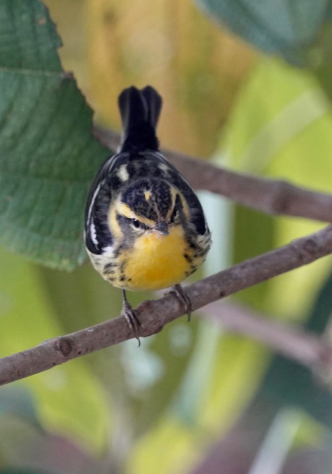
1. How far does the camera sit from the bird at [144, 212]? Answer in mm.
Approximately 381mm.
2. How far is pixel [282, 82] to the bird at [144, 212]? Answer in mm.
201mm or so.
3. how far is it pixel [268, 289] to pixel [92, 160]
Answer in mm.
Straight line: 175mm.
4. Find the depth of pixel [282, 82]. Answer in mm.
I'd estimate 546mm.
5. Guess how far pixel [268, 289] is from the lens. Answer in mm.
Somewhere near 525mm.
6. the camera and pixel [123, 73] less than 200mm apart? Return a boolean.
false
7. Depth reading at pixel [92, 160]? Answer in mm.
Somewhere near 389mm.
